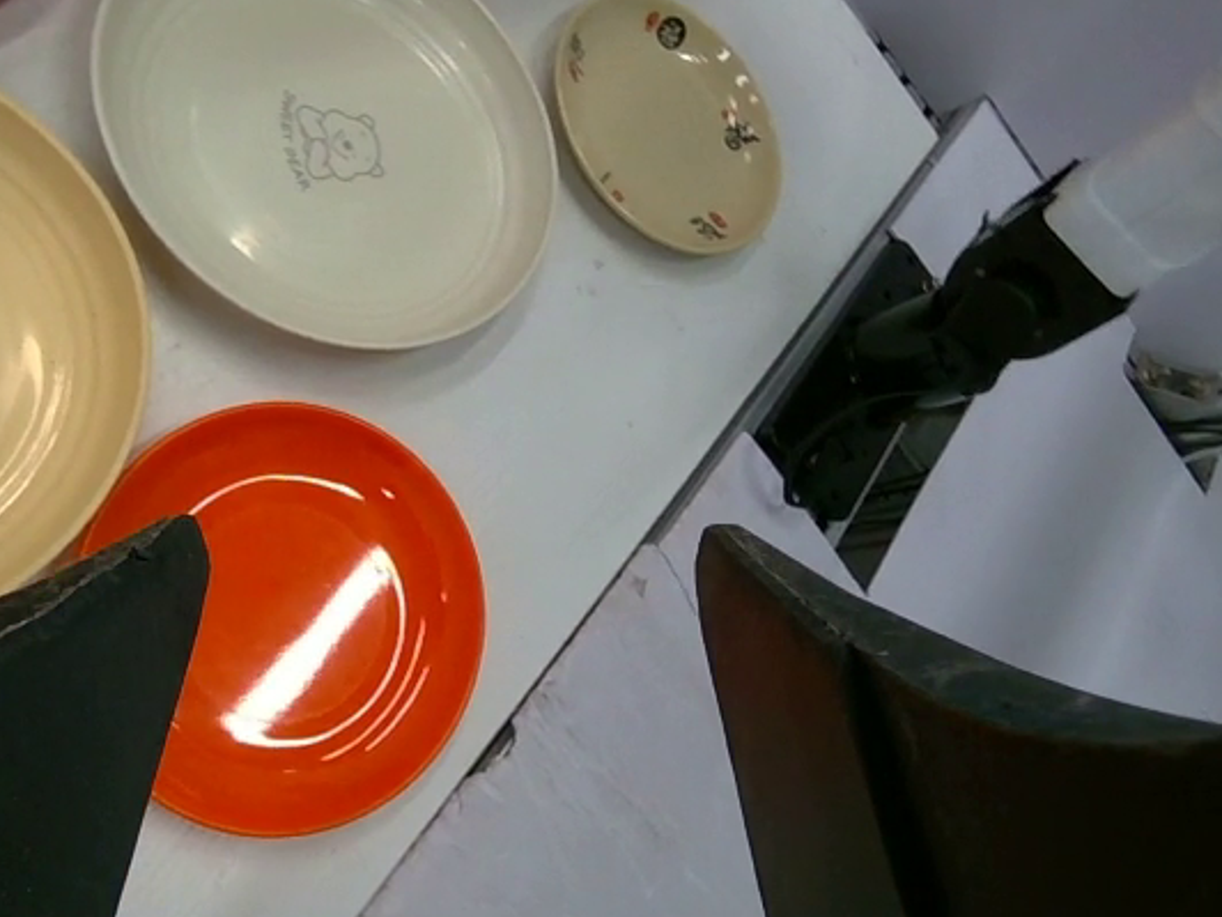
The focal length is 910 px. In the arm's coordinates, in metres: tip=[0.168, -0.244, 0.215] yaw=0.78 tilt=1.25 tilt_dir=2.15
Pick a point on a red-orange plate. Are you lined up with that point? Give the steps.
Red-orange plate: pixel (336, 660)
Spot straight below the gripper: (179, 641)
Offset right in the picture: about 0.057 m
Offset up in the picture: about -0.005 m
Picture right, in the arm's axes = (cos(yaw), sin(yaw)) = (cos(0.78), sin(0.78)) = (0.711, 0.703)
Picture up, in the arm's axes = (-sin(yaw), cos(yaw)) = (-0.703, 0.711)
Move = offset right * picture right + offset up * picture up = 0.057 * (0.711, 0.703) + (-0.005) * (-0.703, 0.711) = (0.044, 0.037) m
Target = tip + move = (0.168, -0.244) + (0.044, 0.037) = (0.212, -0.207) m
Distance to move = sqrt(0.044^2 + 0.037^2) = 0.057 m
Lined up (within 0.02 m)? 0.057 >= 0.02, so no
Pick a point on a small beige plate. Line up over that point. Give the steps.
Small beige plate: pixel (667, 120)
Spot straight below the gripper: (179, 641)
Offset right in the picture: about 0.226 m
Offset up in the picture: about 0.288 m
Picture right, in the arm's axes = (cos(yaw), sin(yaw)) = (cos(0.78), sin(0.78)) = (0.711, 0.703)
Picture up, in the arm's axes = (-sin(yaw), cos(yaw)) = (-0.703, 0.711)
Move = offset right * picture right + offset up * picture up = 0.226 * (0.711, 0.703) + 0.288 * (-0.703, 0.711) = (-0.042, 0.364) m
Target = tip + move = (0.168, -0.244) + (-0.042, 0.364) = (0.126, 0.120) m
Distance to move = sqrt((-0.042)^2 + 0.364^2) = 0.366 m
Lined up already (within 0.02 m)? 0.366 >= 0.02, so no
